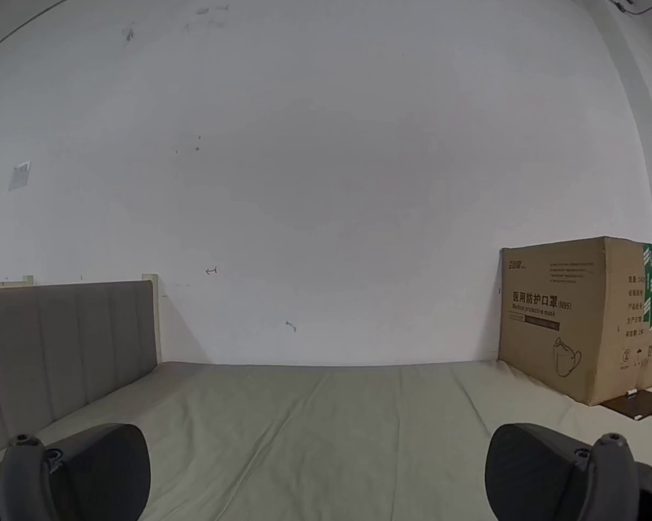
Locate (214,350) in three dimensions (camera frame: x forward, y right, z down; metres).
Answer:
(1.192, -0.470, 0.375)

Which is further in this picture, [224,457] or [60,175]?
[60,175]

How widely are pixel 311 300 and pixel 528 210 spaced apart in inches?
42.70

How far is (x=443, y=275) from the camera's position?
122.6 centimetres

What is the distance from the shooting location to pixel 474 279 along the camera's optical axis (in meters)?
1.23

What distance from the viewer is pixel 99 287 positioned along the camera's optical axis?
79.6 centimetres

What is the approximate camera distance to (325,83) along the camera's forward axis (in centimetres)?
125.3

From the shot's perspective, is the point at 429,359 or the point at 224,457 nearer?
the point at 224,457

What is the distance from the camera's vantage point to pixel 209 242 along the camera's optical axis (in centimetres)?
121.6

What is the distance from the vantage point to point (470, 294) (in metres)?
1.23

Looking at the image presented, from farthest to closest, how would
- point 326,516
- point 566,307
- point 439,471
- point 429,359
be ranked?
point 429,359 → point 566,307 → point 439,471 → point 326,516

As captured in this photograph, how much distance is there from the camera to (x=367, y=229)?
122.7 cm

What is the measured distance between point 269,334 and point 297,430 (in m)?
0.59

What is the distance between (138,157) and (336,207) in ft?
3.17

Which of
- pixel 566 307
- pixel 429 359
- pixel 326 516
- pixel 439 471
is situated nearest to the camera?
pixel 326 516

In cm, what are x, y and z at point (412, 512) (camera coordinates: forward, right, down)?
(35.4, 13.8, 38.4)

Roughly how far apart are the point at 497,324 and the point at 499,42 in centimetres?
153.6

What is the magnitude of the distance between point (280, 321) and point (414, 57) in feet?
4.55

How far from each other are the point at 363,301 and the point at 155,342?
0.89 m

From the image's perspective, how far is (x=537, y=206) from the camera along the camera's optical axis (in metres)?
1.24

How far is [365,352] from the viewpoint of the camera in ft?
3.94

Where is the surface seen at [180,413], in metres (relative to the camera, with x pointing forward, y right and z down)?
(0.682, -0.387, 0.400)

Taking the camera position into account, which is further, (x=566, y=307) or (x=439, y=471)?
(x=566, y=307)
